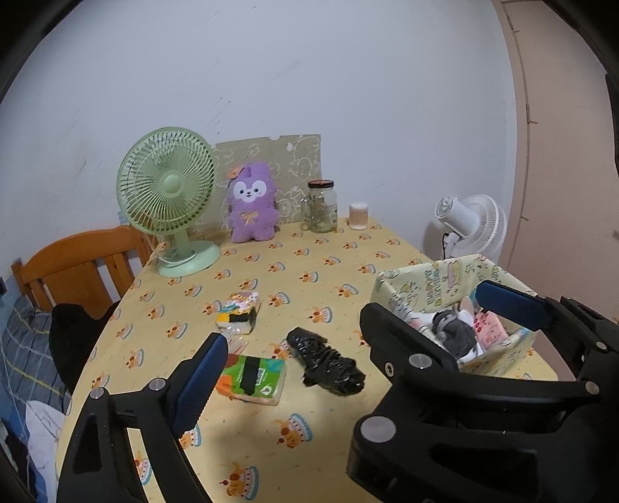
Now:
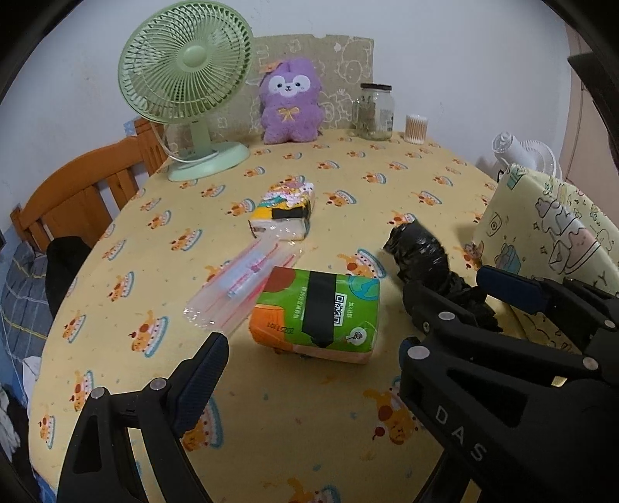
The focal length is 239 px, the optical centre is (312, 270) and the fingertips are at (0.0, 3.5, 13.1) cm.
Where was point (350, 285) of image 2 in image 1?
[267, 363]
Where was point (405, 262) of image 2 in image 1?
[298, 350]
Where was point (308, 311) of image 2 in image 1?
[243, 377]
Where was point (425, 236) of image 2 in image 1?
[303, 336]
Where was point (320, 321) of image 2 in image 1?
[249, 382]
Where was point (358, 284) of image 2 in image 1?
[271, 363]
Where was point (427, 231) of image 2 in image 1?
[307, 332]
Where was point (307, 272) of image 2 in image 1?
[245, 357]
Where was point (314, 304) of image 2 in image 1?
[247, 374]
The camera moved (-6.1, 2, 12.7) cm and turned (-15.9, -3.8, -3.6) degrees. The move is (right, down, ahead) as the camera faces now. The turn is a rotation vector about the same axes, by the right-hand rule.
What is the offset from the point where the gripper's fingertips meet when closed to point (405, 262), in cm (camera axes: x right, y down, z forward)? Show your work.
In image 1: (298, 350)
Lens distortion: small
Corrected for the turn = (298, 350) rotated by (15.9, 3.8, 3.6) degrees = (312, 280)
Disparity in x = 312 - 405 = -93 px
Pixels from centre = 312 - 312 = 0 px
Depth = (focal length * move right - pixels from centre * move ahead) / disparity = (239 * (-6.1) - 0 * 12.7) / (-93) = (-1457.9 - 0) / (-93) = -1457.9 / (-93) = 15.7 cm
Right of the camera ~ 6.5 cm
Down from the camera ~ -0.6 cm
Offset = (right, down, depth) - fingertips = (6.5, -0.6, 15.7) - (0.0, 3.5, 13.1) = (6.5, -4.1, 2.6) cm
Is that point where the fingertips would close? no
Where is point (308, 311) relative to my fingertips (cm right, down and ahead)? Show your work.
In image 1: (243, 377)
Lens distortion: too large to triangulate
Depth ~ 13.6 cm
Right of the camera = (x - centre x) * depth / focal length = (308 - 312) * 13.6 / 239 = -0.2 cm
Down from the camera = (y - centre y) * depth / focal length = (311 - 270) * 13.6 / 239 = 2.3 cm
Offset = (right, down, depth) - fingertips = (-0.2, 2.3, 13.6) - (0.0, 3.5, 13.1) = (-0.2, -1.2, 0.5) cm
Is that point where the fingertips would close? maybe
